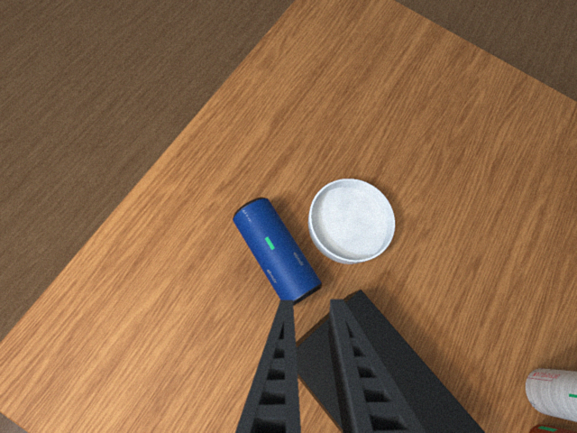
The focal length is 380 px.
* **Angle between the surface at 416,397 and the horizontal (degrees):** 0 deg
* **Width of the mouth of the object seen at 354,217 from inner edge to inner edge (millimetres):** 110 millimetres
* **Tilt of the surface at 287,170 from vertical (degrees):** 90 deg
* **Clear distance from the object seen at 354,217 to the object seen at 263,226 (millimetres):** 25 millimetres
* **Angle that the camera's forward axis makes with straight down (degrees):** 19 deg
